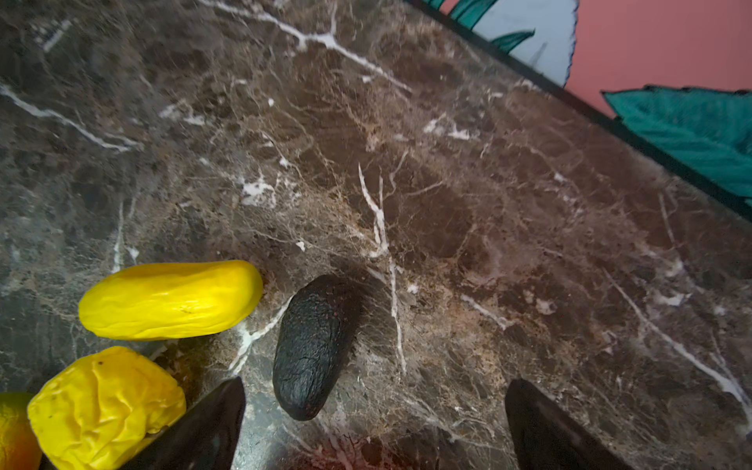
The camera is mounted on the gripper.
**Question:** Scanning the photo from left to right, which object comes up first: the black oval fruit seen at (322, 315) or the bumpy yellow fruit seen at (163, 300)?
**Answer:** the bumpy yellow fruit

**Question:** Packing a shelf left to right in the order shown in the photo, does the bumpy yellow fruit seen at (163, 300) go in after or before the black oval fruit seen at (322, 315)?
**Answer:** before

